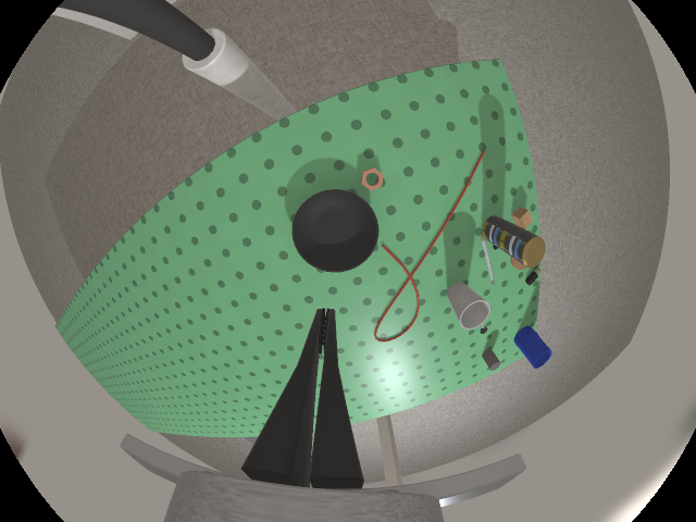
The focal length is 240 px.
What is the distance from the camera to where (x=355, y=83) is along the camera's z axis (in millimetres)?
888

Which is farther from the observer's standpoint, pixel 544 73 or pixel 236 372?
pixel 544 73

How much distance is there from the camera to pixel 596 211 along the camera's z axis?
1161 millimetres

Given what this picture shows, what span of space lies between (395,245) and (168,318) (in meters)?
0.565

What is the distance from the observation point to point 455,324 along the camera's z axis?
1.666 ft

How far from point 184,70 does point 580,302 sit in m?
3.506

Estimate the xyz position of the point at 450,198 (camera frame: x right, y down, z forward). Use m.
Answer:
(0.182, -0.111, 0.390)

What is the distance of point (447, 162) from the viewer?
1.194 feet

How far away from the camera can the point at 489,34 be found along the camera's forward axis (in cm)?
72.7

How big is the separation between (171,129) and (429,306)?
1421 mm

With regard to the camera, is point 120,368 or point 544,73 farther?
point 544,73

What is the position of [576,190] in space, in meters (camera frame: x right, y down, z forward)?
(1.628, -0.499, 1.100)

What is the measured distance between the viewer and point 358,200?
0.365 meters

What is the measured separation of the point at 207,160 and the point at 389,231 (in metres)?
1.071

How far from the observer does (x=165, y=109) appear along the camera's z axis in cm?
84.0

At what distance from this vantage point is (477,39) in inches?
29.67

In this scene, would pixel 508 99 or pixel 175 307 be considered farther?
pixel 175 307
